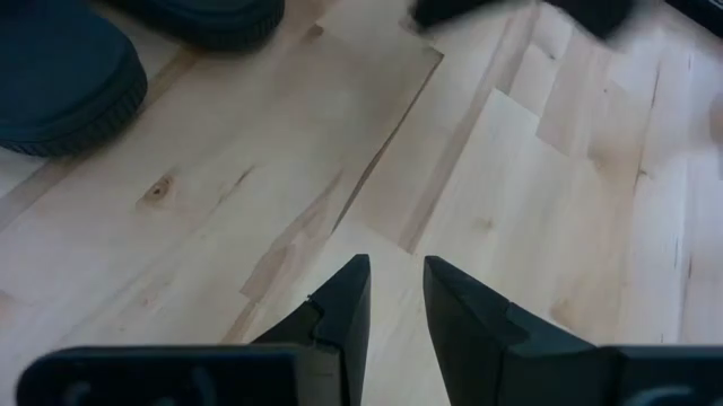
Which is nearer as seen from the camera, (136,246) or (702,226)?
(136,246)

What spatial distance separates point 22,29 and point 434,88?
24.4 cm

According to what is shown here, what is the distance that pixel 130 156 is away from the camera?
196mm

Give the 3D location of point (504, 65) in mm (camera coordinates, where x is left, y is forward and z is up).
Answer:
(-120, 312, 121)

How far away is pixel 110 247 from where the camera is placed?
175mm

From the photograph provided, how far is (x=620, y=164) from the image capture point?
0.982 feet

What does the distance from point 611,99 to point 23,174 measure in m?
0.43

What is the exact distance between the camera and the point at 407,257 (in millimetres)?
219

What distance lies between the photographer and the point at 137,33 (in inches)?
8.95

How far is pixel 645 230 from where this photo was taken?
10.90 inches

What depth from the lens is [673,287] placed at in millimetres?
263

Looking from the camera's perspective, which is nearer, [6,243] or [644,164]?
[6,243]

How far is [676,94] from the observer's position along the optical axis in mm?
364

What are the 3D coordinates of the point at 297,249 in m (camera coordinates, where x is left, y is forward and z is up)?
(0.037, 0.201, -0.024)

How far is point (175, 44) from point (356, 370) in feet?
0.79

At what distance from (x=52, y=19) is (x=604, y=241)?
14.10 inches

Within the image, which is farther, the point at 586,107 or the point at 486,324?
the point at 586,107

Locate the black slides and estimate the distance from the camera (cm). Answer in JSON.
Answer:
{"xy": [68, 78], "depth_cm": 16.9}
